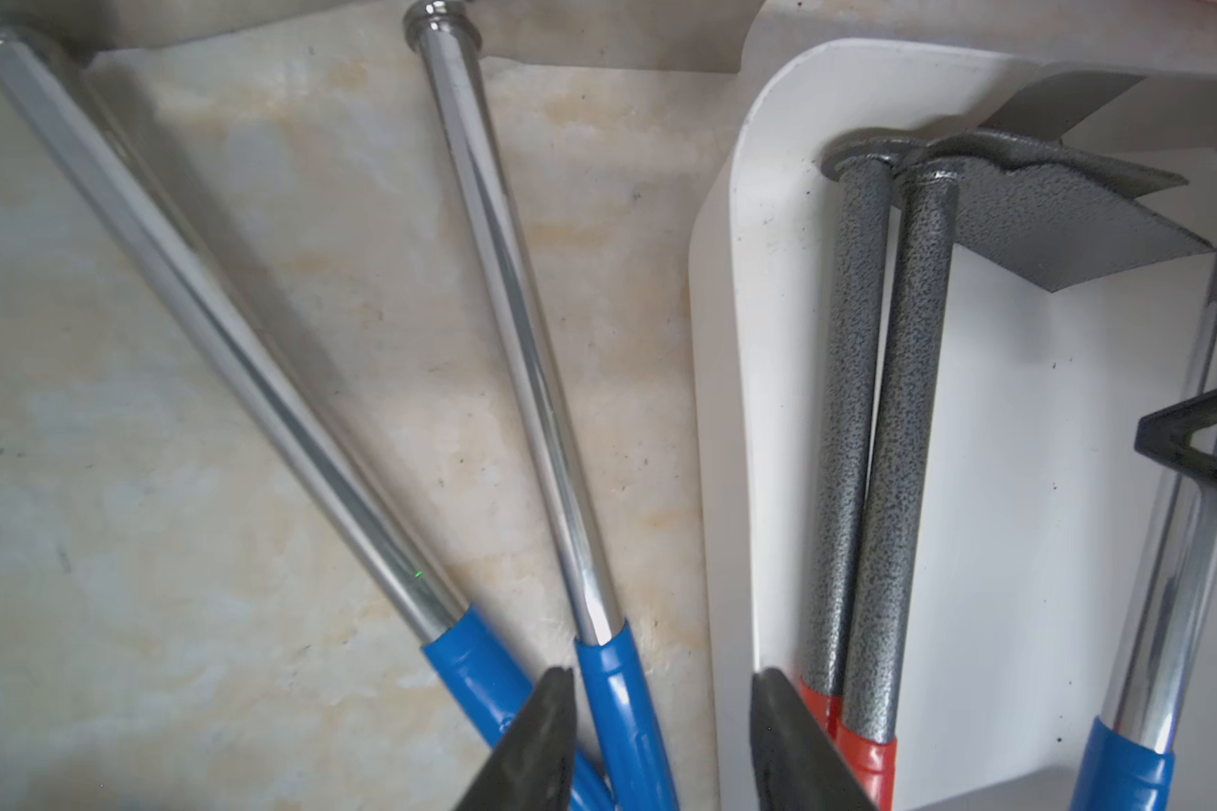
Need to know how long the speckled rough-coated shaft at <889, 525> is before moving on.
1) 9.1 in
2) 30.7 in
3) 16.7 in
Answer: 1) 9.1 in
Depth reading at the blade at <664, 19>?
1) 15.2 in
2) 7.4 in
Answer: 2) 7.4 in
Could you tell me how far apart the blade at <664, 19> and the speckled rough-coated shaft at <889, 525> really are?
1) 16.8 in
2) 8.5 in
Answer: 2) 8.5 in
